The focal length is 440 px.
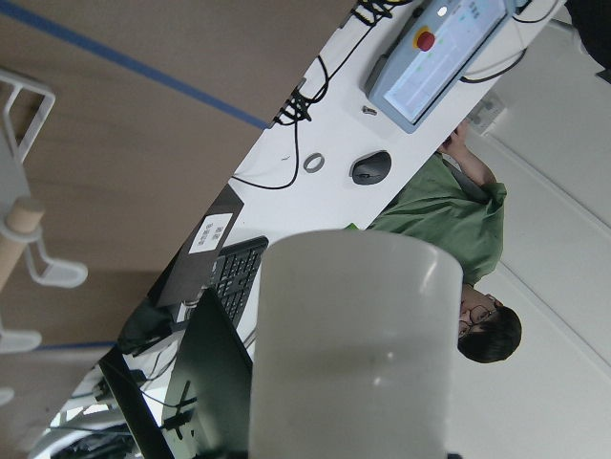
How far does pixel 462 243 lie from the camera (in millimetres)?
1415

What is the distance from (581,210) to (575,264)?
0.805 feet

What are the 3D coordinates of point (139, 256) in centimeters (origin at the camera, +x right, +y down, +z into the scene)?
(-21.1, 3.6, 56.0)

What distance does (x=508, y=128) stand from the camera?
7.225 ft

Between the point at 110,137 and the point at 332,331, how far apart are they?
36.9 cm

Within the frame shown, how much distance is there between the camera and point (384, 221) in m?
1.369

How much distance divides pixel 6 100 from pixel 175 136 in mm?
155

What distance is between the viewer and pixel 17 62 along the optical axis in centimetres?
32.1

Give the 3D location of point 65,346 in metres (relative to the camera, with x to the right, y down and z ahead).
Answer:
(-0.328, 0.161, 0.600)

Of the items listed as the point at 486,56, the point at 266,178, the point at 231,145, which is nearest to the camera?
the point at 231,145

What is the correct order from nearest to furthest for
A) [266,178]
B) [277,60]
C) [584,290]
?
[277,60] → [266,178] → [584,290]

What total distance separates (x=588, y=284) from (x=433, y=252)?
2.237 metres

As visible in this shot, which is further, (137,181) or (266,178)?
(266,178)

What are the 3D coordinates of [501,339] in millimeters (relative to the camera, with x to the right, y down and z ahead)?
(547, 314, 1237)

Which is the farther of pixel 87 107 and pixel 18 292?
pixel 18 292

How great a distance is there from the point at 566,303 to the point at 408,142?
4.951 ft

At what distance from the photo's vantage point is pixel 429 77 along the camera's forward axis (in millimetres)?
804

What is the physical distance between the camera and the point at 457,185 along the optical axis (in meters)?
1.467

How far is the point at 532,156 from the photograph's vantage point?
2133 mm

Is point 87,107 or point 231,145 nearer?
point 87,107

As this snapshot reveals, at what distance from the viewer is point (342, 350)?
0.380ft

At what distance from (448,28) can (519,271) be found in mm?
1712

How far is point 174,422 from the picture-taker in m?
0.792
